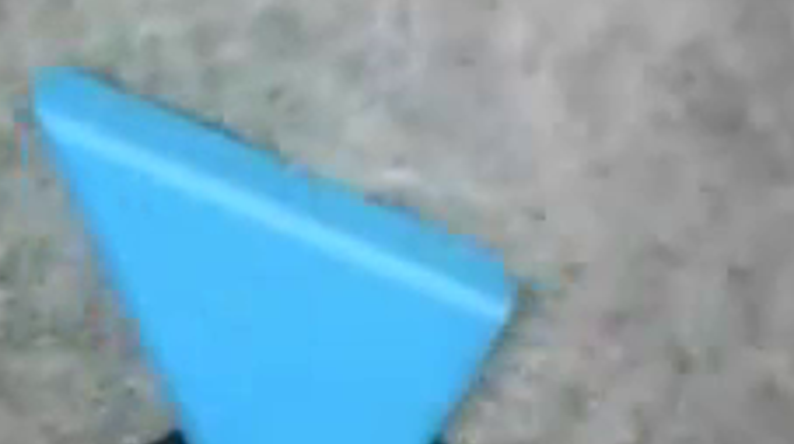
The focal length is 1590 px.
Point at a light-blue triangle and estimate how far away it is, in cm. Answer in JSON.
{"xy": [281, 312], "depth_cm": 10.9}
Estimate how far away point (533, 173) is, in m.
0.111
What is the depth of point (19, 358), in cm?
11.7
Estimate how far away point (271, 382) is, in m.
0.112
